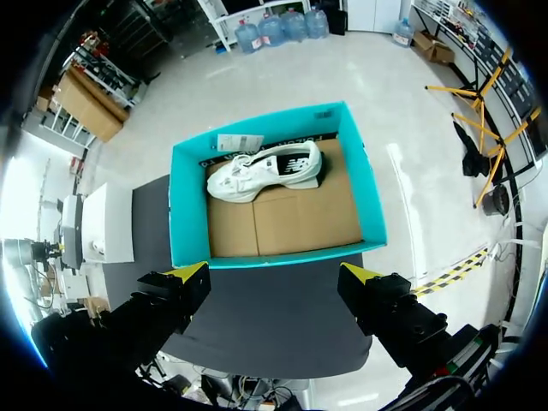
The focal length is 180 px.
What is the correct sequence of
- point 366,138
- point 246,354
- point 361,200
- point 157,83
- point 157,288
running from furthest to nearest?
point 157,83 → point 366,138 → point 246,354 → point 361,200 → point 157,288

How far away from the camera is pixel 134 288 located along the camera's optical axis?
0.52m

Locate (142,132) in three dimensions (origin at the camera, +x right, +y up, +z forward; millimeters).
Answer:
(-1853, 971, 1884)

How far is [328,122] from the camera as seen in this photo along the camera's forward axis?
0.37 meters

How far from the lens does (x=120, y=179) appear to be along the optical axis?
1.84m

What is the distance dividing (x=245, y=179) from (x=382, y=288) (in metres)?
0.34

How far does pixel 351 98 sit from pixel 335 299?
60.93 inches

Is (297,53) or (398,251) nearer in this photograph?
(398,251)

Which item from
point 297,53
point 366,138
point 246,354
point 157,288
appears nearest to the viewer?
point 157,288

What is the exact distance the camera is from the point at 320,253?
1.052 feet

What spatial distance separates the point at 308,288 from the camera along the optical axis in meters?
0.40

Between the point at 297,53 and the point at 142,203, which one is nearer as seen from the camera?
the point at 142,203

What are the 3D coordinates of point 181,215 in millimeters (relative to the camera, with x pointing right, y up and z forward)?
(-213, -30, 374)

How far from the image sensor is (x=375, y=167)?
1.16 metres

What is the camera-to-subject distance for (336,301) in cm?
37.6

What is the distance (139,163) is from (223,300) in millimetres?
2155

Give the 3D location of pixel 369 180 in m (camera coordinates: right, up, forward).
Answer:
(0.163, 0.038, 0.284)

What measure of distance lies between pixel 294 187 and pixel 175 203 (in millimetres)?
279

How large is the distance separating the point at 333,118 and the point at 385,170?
103.1 cm

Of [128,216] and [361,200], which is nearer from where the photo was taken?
[361,200]

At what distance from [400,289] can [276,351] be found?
19.30 inches

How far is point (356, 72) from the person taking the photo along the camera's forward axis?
1339mm

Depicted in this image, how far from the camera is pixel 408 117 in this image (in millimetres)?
1150
